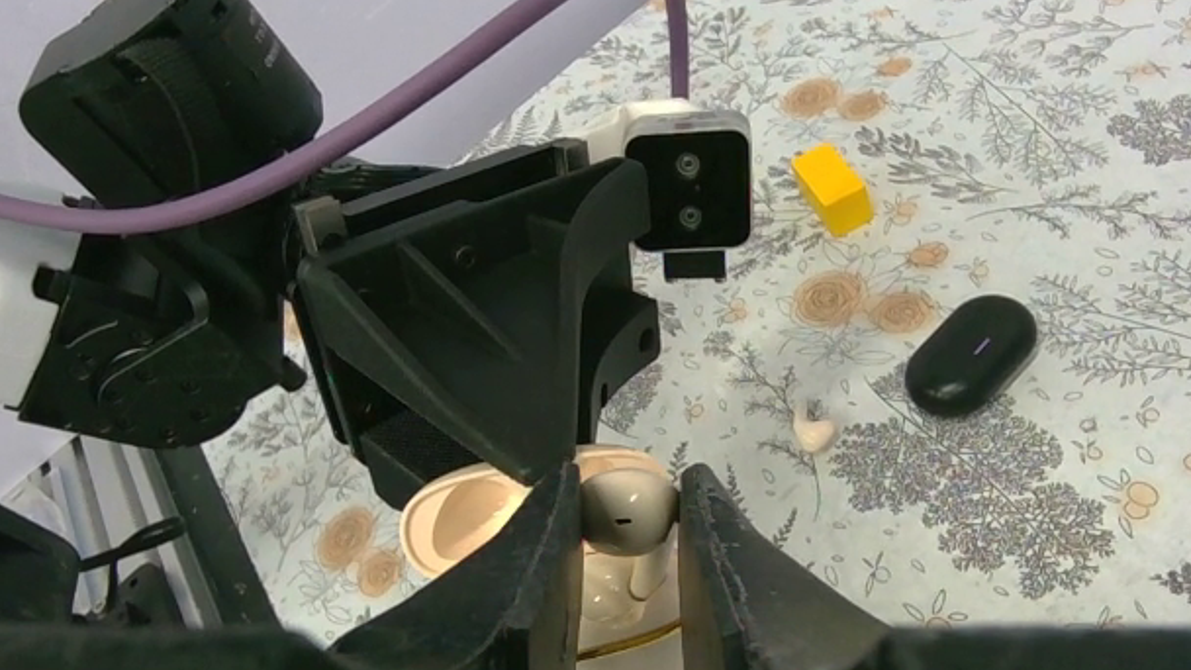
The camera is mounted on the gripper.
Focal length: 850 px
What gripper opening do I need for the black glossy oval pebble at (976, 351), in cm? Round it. 4 centimeters
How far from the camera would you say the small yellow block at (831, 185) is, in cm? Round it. 47 centimeters
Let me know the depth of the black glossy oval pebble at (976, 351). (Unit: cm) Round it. 37 centimeters
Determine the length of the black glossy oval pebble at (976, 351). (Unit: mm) 64 millimeters
